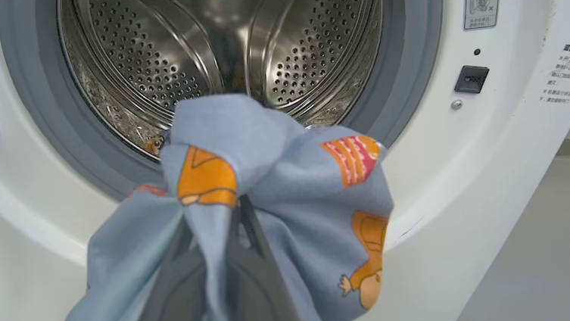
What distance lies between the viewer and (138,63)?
2.040ft

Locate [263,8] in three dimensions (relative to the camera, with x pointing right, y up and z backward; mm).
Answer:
(-36, 258, -616)

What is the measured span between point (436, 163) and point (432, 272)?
12.9 centimetres

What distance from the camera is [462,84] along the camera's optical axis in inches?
12.81

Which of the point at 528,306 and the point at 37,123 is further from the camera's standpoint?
the point at 528,306

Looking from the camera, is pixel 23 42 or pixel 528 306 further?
pixel 528 306

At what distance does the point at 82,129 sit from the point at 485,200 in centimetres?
37.5

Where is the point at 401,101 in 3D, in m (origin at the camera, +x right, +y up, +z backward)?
(0.096, 0.050, -0.325)

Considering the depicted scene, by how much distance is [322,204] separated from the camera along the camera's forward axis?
11.4cm

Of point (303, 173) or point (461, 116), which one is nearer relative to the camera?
point (303, 173)

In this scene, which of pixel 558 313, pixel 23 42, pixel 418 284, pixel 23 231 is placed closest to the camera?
pixel 23 42

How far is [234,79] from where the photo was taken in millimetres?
664

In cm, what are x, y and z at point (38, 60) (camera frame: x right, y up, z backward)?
(-18.8, 7.6, -25.4)

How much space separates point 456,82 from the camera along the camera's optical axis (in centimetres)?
32.6

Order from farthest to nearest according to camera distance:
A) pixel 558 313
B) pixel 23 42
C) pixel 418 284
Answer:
pixel 558 313
pixel 418 284
pixel 23 42

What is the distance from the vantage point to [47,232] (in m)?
0.330

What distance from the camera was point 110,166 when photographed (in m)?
0.320

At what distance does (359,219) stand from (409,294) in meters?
0.350

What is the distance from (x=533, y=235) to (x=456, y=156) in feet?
2.465

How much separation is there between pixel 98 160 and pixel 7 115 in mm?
82

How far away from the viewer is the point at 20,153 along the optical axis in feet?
0.958

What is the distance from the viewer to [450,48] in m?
0.307
